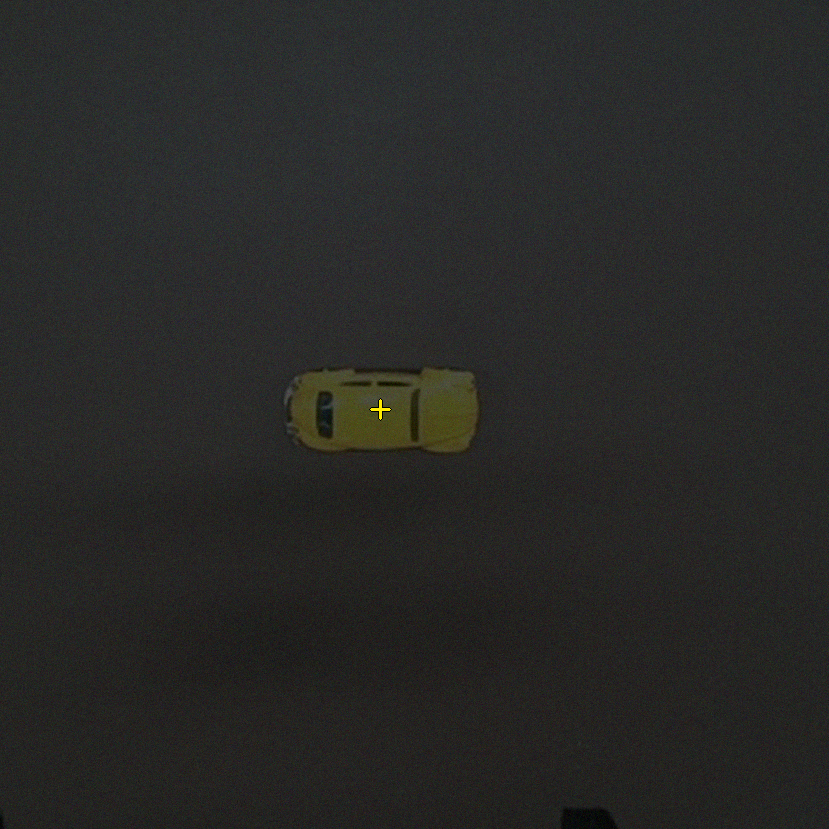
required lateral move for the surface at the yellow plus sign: right
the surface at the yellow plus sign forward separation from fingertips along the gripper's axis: 14.2 inches
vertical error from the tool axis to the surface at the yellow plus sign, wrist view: up by 2.5 inches
